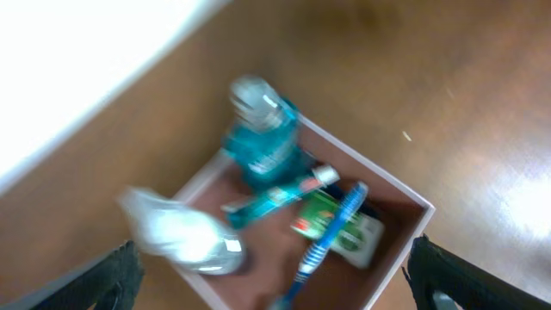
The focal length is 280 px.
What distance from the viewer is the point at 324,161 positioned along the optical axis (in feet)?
1.15

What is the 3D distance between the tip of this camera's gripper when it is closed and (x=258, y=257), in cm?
26.0

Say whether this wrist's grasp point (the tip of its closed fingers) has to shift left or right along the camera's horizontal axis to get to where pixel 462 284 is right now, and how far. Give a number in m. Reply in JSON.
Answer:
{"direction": "right", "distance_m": 0.047}

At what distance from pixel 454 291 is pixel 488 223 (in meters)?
0.34

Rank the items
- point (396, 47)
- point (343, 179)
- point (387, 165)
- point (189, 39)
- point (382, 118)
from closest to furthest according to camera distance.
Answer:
point (343, 179) → point (387, 165) → point (382, 118) → point (396, 47) → point (189, 39)

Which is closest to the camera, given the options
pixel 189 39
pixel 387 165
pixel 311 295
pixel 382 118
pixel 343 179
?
pixel 311 295

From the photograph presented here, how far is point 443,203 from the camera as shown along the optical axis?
344 millimetres

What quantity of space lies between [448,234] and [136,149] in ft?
1.44

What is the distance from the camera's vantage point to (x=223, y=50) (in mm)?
483

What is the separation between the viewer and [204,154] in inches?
15.89

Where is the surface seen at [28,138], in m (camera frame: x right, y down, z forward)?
(-0.360, -0.025, 0.402)

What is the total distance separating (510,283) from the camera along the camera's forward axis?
0.30m

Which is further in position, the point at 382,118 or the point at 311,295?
the point at 382,118

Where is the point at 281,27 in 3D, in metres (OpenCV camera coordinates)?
(0.008, -0.225, 0.492)

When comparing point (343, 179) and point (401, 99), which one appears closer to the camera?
point (343, 179)

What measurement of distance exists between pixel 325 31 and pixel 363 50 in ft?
0.25

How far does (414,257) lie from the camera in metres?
0.09

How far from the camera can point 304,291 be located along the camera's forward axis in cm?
31.8

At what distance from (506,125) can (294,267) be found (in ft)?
1.13

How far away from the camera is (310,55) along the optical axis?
45.9cm

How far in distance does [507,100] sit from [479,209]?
0.572ft

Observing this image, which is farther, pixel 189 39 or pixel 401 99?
pixel 189 39

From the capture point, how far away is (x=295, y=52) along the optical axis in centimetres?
46.5

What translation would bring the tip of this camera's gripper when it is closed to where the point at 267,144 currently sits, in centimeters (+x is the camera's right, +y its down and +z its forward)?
(-0.7, -4.4, 16.2)

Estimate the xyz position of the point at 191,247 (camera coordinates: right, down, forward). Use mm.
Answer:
(-68, 73, 222)

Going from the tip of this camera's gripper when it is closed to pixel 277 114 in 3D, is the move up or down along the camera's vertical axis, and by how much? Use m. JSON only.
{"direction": "up", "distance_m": 0.069}

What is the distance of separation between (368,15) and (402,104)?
186 millimetres
